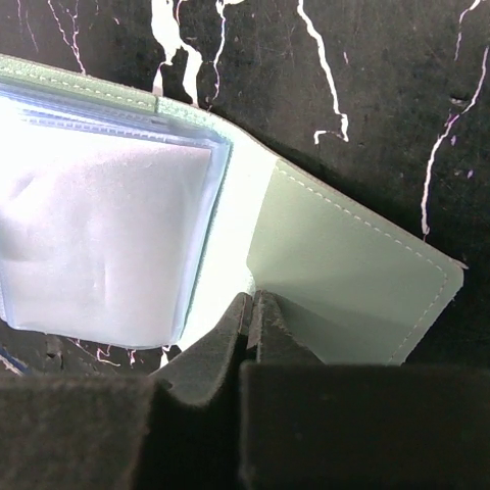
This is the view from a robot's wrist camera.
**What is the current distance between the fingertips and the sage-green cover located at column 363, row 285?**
4.1 cm

